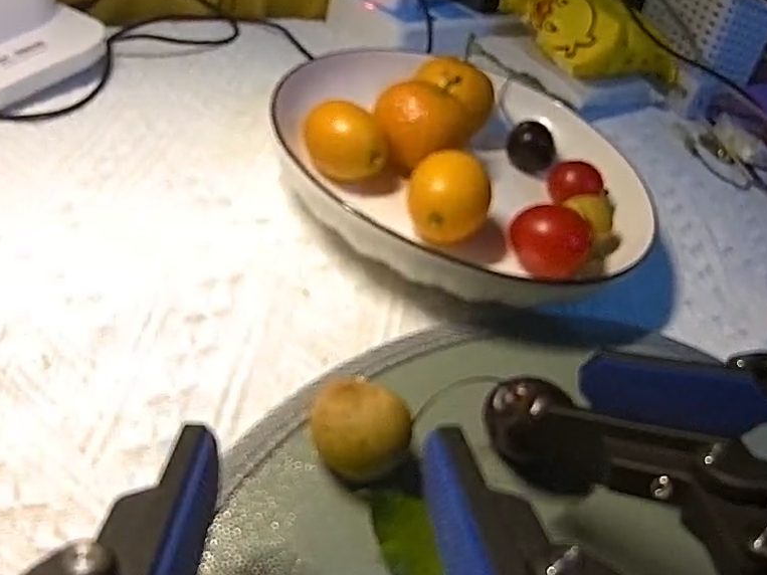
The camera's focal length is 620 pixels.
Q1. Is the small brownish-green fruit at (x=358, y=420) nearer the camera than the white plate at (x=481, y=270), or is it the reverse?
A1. the small brownish-green fruit

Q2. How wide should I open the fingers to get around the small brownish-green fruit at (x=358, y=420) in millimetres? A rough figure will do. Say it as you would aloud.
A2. twenty-seven millimetres

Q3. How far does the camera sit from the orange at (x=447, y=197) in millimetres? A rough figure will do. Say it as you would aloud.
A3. two hundred nineteen millimetres

